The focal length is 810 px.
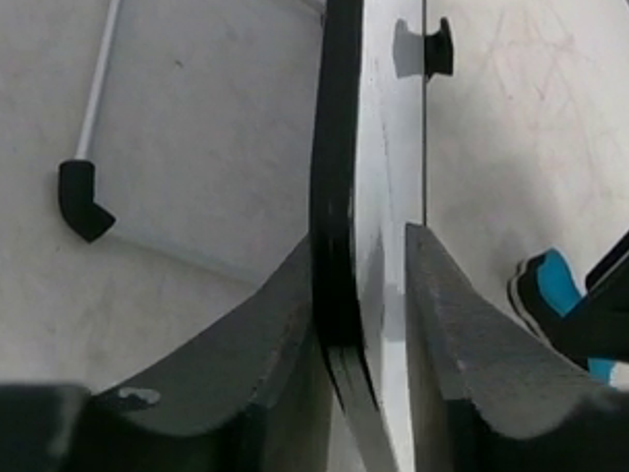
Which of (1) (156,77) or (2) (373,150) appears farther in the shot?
(1) (156,77)

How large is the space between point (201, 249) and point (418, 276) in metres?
0.181

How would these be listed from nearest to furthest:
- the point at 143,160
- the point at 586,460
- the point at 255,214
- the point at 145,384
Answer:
the point at 586,460 < the point at 145,384 < the point at 143,160 < the point at 255,214

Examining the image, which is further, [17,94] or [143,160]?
[143,160]

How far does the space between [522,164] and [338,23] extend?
1.231ft

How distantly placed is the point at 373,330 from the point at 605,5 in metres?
0.671

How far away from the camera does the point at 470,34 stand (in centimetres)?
49.1

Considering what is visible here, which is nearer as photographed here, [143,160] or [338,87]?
[338,87]

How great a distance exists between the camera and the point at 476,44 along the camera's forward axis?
490 millimetres

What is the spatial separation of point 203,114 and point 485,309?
0.741 ft

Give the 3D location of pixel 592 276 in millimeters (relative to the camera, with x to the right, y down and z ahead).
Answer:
(131, 19, 376)

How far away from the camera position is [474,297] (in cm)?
10.6

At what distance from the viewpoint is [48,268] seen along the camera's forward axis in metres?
0.247

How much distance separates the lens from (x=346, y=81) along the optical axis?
0.111 m

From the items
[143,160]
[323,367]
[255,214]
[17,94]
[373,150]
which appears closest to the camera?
[323,367]

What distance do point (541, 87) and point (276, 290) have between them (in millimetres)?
465

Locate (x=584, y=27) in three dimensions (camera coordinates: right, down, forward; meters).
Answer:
(0.222, -0.171, 0.640)

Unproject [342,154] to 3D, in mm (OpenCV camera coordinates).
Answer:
(4, -11, 107)

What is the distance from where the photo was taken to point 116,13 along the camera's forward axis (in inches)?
11.73

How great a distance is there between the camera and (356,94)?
0.363 ft

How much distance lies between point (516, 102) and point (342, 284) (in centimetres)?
42.2

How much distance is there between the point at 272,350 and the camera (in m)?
0.090

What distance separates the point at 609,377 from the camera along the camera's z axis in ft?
1.375
